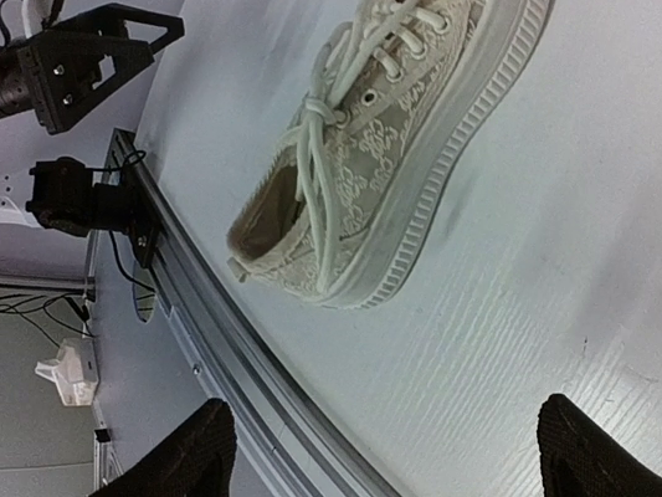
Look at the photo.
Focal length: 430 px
Prompt: Give the two-axis move, ignoring depth, that centers the gripper on the shoe. Roughly is fine. Tell me briefly.
Response: Shift it 0.01 metres right and 0.05 metres up.

Prompt: How far past the fingertips, in the pointing direction, is the shoe? Roughly is fine. Tell me briefly.
Response: The shoe is 0.13 metres ahead.

